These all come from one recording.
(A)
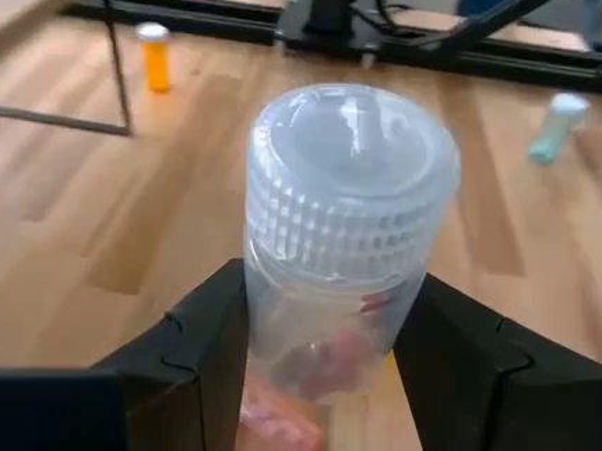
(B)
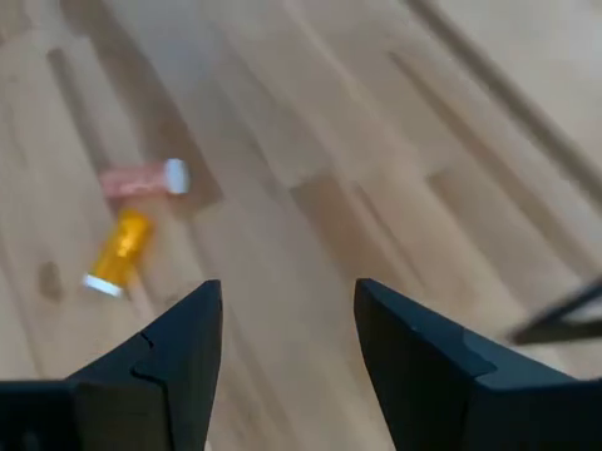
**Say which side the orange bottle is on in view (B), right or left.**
left

